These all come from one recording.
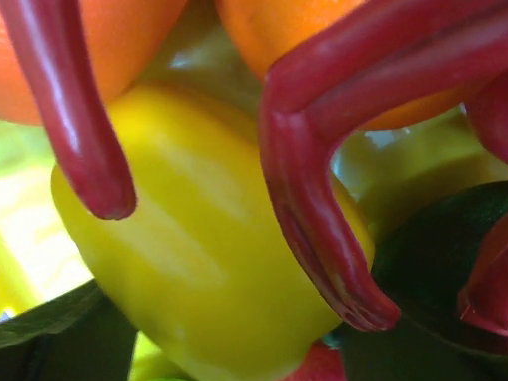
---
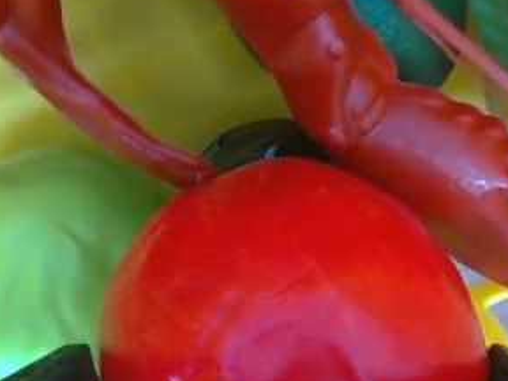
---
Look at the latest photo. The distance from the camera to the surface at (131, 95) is 21cm.
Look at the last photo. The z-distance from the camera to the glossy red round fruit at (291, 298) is 11cm.
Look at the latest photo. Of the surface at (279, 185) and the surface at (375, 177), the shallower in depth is the surface at (279, 185).
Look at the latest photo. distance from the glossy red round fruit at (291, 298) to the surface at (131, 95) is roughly 12cm
